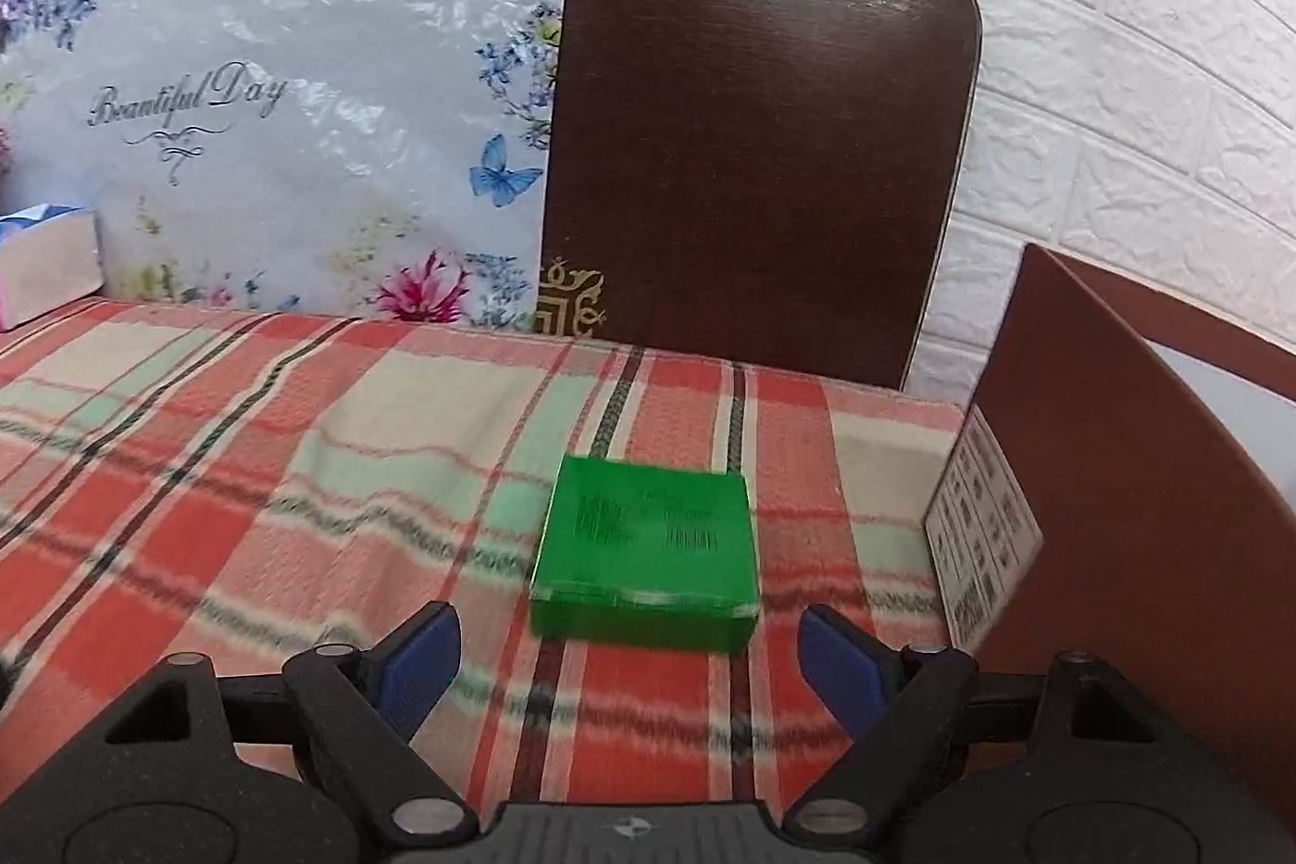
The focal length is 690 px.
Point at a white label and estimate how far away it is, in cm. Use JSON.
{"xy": [983, 529], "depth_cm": 17.4}
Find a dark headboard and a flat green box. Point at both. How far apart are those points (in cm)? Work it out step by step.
Dark headboard: pixel (755, 134), depth ≈ 30.7 cm
Flat green box: pixel (649, 553), depth ≈ 18.3 cm
Difference in the image plane ≈ 18.9 cm
Depth difference = 30.7 - 18.3 = 12.4 cm
Straight-line distance = sqrt(difference in the image plane^2 + depth difference^2) = sqrt(18.9^2 + 12.4^2) = 22.6 cm
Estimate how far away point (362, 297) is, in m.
0.360
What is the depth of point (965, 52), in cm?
27.6
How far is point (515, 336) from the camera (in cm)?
33.8
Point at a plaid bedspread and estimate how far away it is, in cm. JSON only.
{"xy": [209, 468], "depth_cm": 21.2}
